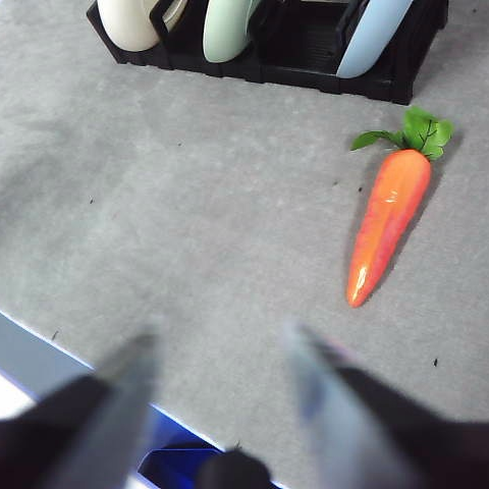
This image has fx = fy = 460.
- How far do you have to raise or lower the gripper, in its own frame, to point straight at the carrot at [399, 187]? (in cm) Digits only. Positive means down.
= +2.2
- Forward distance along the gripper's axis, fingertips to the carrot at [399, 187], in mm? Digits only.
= 253
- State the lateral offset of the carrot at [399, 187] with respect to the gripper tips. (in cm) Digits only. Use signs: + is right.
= +14.3
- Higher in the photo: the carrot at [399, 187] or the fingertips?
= the carrot at [399, 187]
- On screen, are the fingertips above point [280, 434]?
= yes
